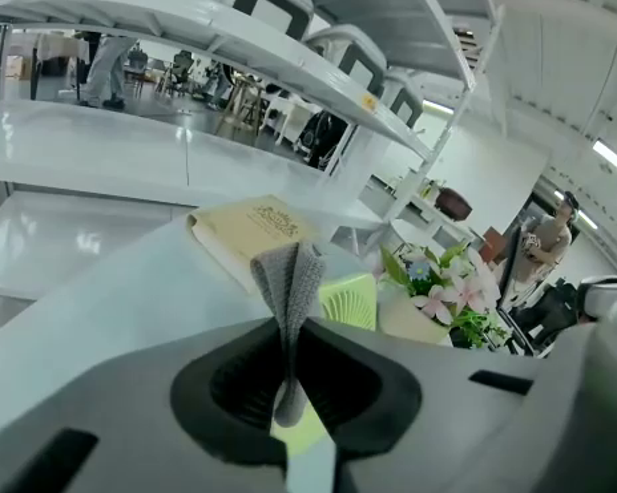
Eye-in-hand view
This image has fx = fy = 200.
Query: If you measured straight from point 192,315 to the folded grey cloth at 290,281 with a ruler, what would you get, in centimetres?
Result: roughly 18.4 cm
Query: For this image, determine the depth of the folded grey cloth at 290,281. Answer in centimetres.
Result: roughly 9.9 cm
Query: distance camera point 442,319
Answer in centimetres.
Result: roughly 28.2 cm
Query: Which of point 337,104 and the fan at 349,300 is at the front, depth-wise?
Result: the fan at 349,300
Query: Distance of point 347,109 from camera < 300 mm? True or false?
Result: false
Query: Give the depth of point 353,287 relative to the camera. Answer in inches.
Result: roughly 7.5 in
